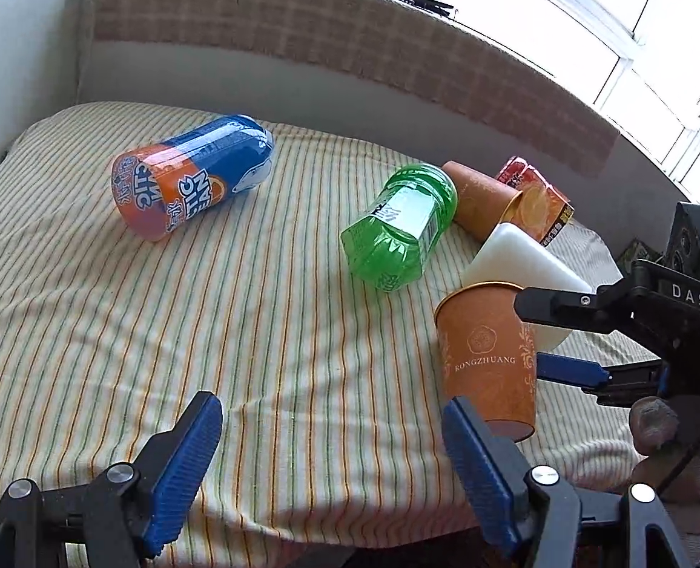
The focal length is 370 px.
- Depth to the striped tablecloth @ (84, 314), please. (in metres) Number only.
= 0.175
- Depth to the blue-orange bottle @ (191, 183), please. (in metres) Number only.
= 0.216
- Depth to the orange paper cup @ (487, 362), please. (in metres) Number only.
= 0.189
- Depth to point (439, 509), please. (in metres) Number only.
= 0.176
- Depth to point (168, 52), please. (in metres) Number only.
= 0.404
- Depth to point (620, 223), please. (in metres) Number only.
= 0.713
